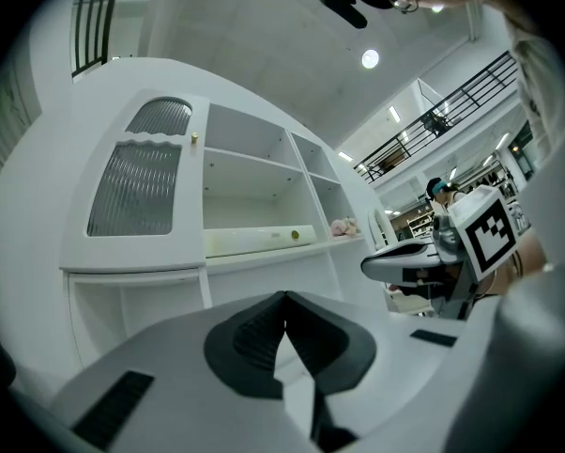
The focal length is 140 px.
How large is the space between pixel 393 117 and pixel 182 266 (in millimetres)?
6508

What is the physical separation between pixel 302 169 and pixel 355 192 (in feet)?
3.979

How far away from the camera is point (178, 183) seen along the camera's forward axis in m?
0.256

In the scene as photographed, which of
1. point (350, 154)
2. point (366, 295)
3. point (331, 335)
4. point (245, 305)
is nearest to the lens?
point (331, 335)

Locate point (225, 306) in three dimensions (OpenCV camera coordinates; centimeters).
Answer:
(-3.6, 5.2, 8.2)

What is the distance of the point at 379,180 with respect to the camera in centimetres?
358.9

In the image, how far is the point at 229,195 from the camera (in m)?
0.560

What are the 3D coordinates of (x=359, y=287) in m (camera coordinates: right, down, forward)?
(0.413, 0.327, 0.675)

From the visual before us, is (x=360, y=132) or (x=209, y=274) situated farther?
(x=360, y=132)

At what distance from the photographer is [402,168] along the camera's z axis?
3037 mm

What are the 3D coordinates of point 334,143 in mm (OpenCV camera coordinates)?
(1858, -2946, 4410)

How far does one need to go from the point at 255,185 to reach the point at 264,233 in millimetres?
288

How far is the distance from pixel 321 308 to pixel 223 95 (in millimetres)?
1487

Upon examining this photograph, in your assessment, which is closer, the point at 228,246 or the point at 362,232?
the point at 228,246

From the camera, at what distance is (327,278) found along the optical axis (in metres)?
0.748

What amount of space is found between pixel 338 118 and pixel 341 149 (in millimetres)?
1226

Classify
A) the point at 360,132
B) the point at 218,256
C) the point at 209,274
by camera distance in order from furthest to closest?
the point at 360,132 → the point at 209,274 → the point at 218,256

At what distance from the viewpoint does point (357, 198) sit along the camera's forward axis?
1.442 metres

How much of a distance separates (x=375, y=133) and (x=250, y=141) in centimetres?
585.3

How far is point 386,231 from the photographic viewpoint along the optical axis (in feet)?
4.996

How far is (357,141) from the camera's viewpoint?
4553 mm

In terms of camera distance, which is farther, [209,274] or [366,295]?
[366,295]

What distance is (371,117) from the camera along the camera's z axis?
3365 mm
